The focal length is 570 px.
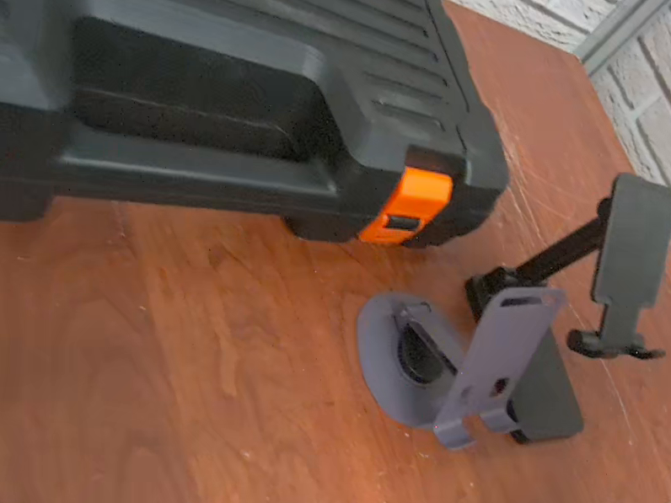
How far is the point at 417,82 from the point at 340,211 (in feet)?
0.274

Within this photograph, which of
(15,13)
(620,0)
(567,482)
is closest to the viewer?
(15,13)

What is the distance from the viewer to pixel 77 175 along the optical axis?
23.5 cm

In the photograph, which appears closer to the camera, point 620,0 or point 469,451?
point 469,451

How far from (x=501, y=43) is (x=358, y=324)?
0.417 m

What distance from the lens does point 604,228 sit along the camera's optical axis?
11.92 inches

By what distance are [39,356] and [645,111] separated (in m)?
0.719

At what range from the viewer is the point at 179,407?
0.252 meters

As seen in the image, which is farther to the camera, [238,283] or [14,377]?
[238,283]

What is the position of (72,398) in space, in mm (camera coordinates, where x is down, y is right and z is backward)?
(56, -101, -234)

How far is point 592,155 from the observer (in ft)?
1.986

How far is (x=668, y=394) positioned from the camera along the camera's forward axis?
1.505 ft

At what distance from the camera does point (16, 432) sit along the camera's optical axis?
0.717ft

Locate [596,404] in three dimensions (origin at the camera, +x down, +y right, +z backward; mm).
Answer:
(109, 199, -399)

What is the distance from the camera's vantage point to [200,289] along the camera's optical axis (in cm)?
28.7

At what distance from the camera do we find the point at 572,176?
0.559 metres

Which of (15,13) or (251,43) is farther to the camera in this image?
(251,43)

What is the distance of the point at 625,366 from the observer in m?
0.445

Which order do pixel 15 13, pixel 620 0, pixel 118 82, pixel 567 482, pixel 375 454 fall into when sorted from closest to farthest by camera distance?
pixel 15 13 → pixel 118 82 → pixel 375 454 → pixel 567 482 → pixel 620 0

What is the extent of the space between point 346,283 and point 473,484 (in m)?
0.131

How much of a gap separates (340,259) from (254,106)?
0.307ft

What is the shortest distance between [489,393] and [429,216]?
0.331ft

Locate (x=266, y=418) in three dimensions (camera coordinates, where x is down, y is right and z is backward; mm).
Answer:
(75, -31, -267)
